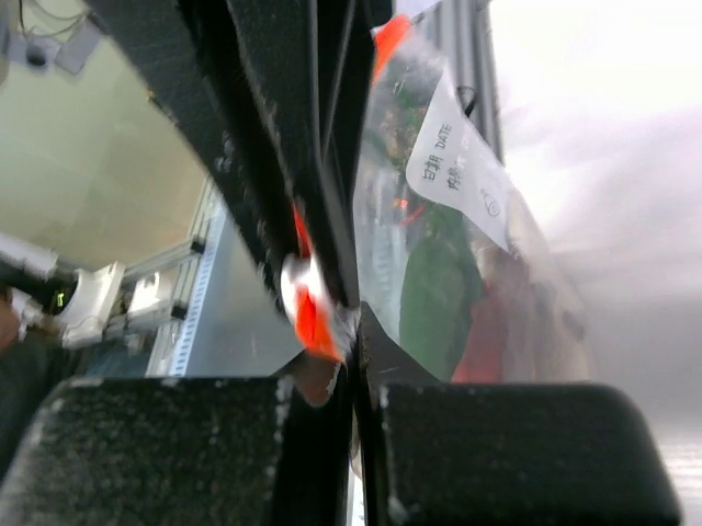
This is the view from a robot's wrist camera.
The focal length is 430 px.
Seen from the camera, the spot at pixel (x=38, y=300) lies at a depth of 81.7 cm.
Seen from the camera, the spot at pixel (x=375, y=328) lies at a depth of 11.8 cm.
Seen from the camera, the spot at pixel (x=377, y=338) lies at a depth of 10.8 cm.
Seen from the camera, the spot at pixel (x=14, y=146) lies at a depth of 127.6 cm.
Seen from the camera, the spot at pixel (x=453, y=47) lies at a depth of 56.7 cm.
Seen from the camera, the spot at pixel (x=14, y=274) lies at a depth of 77.6 cm.
